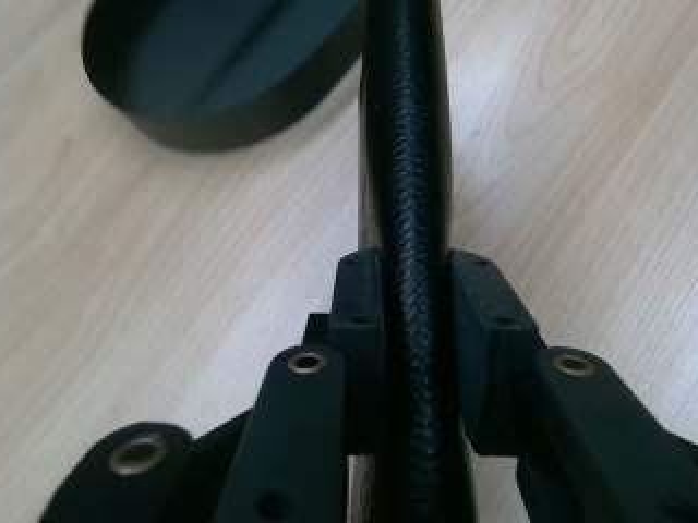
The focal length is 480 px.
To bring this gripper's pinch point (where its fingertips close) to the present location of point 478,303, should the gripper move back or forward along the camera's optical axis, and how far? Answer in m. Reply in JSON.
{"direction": "back", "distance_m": 0.031}

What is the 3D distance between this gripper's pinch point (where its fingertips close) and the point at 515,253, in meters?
0.101

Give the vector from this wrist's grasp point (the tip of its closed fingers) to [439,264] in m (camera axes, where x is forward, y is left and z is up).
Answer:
(-0.009, -0.006, 0.007)

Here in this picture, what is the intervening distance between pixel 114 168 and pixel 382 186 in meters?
0.205

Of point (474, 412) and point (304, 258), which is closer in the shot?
point (474, 412)

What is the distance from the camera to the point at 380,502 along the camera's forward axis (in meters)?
0.082

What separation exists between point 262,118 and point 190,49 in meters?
0.092

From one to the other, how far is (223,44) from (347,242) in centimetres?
15.3

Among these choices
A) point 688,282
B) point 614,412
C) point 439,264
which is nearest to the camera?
point 614,412

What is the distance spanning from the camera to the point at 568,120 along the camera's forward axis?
0.690 ft

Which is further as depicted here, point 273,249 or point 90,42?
point 90,42

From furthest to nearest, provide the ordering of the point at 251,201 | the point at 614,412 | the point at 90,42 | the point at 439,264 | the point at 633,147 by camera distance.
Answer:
1. the point at 90,42
2. the point at 251,201
3. the point at 633,147
4. the point at 439,264
5. the point at 614,412

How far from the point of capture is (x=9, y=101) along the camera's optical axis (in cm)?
30.9

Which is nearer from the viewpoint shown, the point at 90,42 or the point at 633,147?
the point at 633,147

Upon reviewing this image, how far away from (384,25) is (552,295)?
4.69 inches

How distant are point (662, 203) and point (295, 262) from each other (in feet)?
0.518

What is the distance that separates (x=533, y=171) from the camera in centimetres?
20.7

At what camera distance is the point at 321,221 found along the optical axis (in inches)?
8.84

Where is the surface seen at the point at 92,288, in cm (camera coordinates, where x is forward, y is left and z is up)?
(24.3, 12.9, -1.4)

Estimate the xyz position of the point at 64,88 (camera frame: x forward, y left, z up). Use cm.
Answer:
(30.1, 17.8, 10.8)

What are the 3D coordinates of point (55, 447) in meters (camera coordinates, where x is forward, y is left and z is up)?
(0.217, 0.132, -0.084)

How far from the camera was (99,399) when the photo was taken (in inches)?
8.67

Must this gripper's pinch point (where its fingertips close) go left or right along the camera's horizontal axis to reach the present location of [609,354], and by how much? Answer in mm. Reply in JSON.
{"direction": "right", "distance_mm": 84}

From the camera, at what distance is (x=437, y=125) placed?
0.128m

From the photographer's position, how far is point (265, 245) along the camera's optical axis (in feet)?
0.747

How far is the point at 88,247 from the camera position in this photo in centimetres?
25.2

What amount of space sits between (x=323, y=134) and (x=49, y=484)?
0.670 ft
